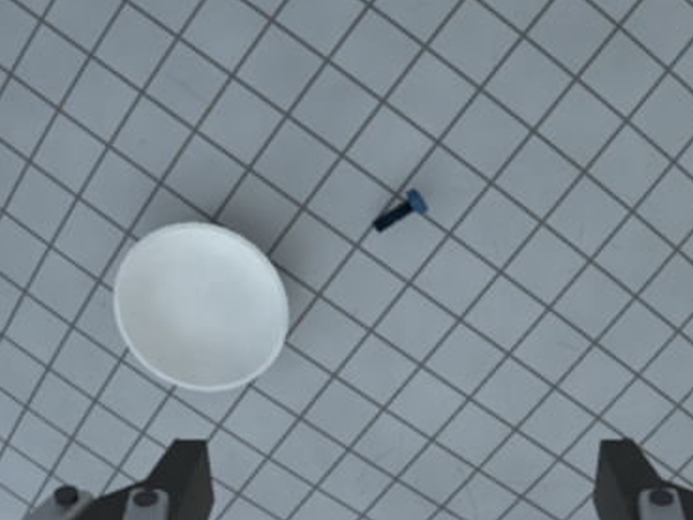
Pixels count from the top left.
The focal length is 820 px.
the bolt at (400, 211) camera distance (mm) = 419
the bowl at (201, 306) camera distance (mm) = 450
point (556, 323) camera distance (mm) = 443
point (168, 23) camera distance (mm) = 405
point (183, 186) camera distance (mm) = 433
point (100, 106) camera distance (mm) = 422
